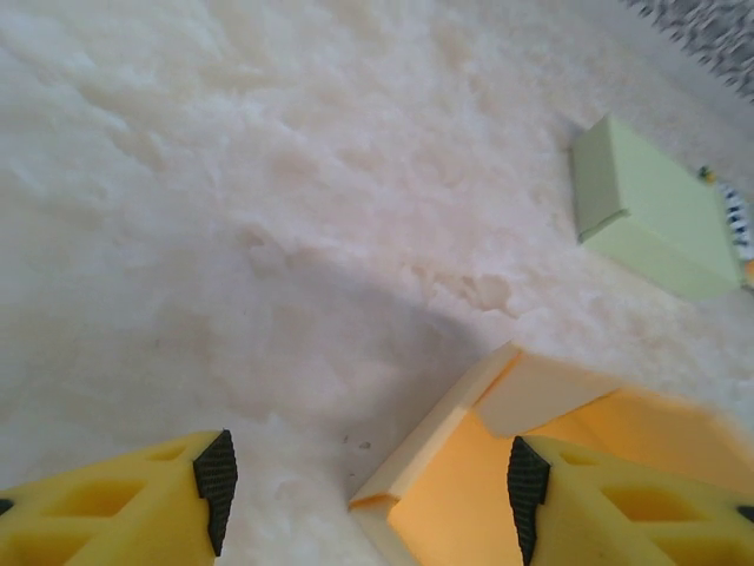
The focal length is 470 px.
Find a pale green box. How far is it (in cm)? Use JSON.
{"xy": [645, 212], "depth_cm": 34.3}
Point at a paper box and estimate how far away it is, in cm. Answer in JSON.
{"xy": [432, 507], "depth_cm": 21.2}
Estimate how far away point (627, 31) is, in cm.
55.9
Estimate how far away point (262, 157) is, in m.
0.242
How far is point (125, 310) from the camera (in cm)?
18.2
